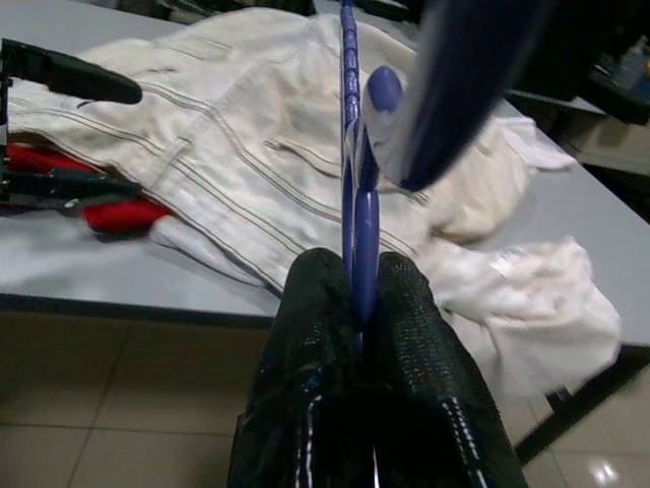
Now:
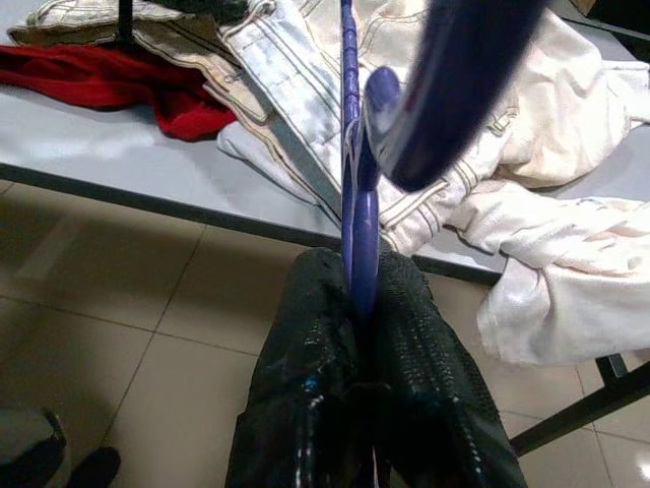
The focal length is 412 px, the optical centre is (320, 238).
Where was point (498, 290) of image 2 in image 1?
hidden
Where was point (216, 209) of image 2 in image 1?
[158, 306]
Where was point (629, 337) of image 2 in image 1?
[565, 369]
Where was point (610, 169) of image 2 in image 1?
[522, 214]
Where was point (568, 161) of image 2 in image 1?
[486, 214]
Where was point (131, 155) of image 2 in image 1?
[58, 257]
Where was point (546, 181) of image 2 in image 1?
[472, 235]
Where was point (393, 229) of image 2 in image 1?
hidden
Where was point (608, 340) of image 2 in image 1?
[549, 375]
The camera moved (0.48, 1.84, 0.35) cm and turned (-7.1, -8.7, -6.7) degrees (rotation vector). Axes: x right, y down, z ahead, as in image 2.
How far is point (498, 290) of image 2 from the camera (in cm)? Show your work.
Same point in image 1: hidden, so can't triangulate
Depth by eye ≈ 28.6 cm
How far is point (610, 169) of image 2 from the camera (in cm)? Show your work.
Same point in image 1: (522, 214)
Lens distortion: small
Corrected for the turn = (522, 214) rotated by (7.1, 8.7, 6.7) degrees = (614, 188)
Parallax in y = 188 − 169 = 19 px
Pixels from centre = 188 − 238 = -50 px
Depth = (focal length × move down − pixels from centre × move ahead) ÷ parallax = (412 × 1.84 − (-50) × 0.35) ÷ 19 = (758.08 − (-17.5)) ÷ 19 = 775.58 ÷ 19 = 40.8 cm
